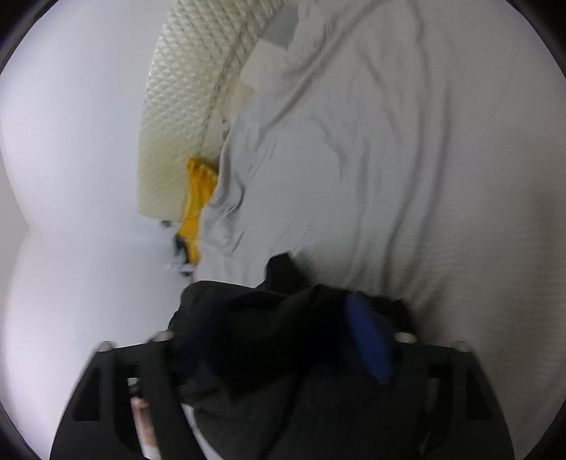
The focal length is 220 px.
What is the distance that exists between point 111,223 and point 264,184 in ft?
5.251

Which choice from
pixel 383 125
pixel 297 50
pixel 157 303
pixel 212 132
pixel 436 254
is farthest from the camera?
pixel 157 303

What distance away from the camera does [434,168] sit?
162 mm

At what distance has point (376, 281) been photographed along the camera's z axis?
220 mm

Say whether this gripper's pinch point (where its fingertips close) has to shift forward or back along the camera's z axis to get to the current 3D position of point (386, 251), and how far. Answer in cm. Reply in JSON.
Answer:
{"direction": "forward", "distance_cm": 8.4}

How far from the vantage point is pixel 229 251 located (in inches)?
26.88

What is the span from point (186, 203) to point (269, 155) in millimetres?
949

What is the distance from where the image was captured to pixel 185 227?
4.218 feet

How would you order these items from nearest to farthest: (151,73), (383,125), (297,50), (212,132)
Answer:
(383,125) < (297,50) < (151,73) < (212,132)

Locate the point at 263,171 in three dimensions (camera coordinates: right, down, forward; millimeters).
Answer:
(-46, -163, 536)

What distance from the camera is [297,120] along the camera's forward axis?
397 mm

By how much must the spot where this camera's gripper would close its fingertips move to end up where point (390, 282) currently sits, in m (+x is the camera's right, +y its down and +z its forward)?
(0.112, 0.012, 0.074)

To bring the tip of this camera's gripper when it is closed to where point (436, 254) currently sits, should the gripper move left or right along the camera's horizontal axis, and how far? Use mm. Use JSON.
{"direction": "right", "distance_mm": 137}

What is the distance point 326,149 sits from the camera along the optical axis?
0.321 metres

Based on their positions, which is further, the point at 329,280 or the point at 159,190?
the point at 159,190

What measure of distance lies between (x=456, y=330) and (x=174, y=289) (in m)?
1.820

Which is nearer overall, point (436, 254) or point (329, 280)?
point (436, 254)

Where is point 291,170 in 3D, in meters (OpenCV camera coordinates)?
(0.019, -0.130, 0.419)

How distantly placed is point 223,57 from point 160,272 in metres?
1.618

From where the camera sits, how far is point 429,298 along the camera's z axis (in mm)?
158

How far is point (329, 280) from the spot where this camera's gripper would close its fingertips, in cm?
18.0

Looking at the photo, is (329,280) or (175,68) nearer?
(329,280)

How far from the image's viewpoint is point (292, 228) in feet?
1.307

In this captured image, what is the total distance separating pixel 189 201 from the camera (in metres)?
1.225

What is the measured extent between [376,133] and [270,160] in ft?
1.023

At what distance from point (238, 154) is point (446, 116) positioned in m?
0.546

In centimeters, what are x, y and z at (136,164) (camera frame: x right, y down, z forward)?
(-88.7, -43.7, 105.7)
